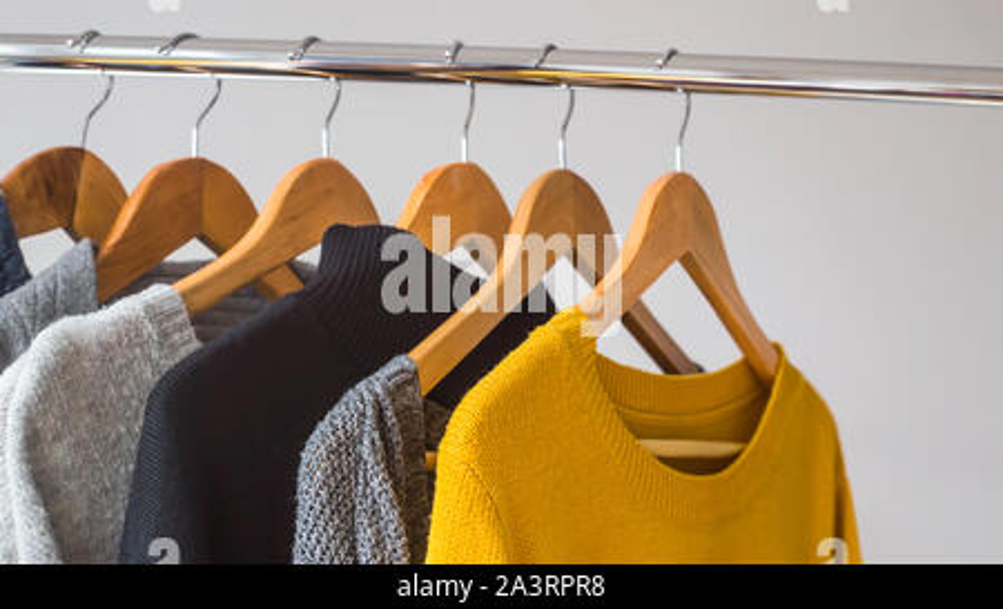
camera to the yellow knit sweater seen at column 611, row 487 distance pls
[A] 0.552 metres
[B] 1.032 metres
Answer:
[B]
